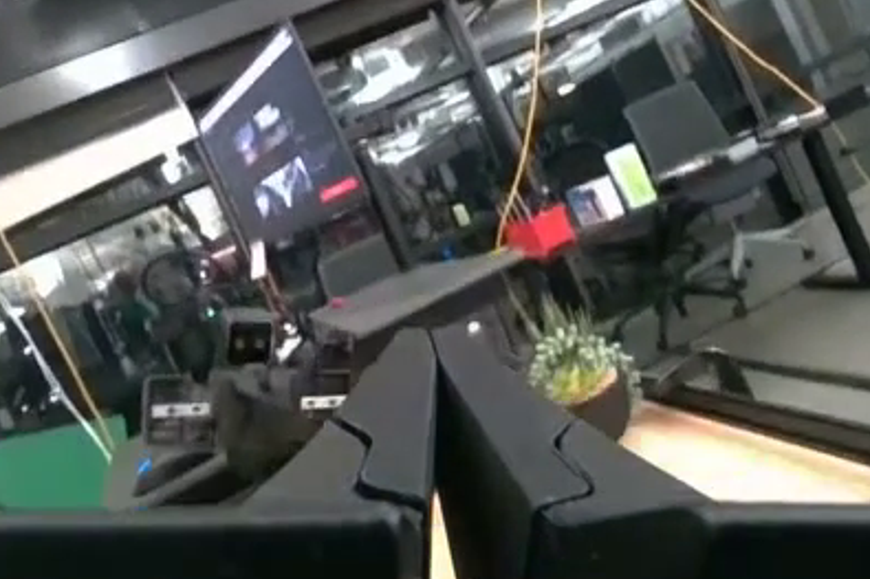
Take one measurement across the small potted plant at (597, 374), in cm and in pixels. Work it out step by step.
Physical size ≈ 11.0 cm
Edges: (535, 333), (632, 398)
Apparent size = √((632 - 535)² + (398 - 333)²) = 117 px
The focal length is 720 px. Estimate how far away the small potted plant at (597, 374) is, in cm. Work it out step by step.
Depth = focal length × physical size / apparent size = 720 × 11.0 / 117 = 67.7 cm
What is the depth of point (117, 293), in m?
3.883
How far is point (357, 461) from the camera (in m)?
0.065
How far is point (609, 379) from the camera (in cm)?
67.6
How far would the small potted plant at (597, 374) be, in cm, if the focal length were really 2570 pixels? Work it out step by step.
Depth = focal length × physical size / apparent size = 2570 × 11.0 / 117 = 241.6 cm
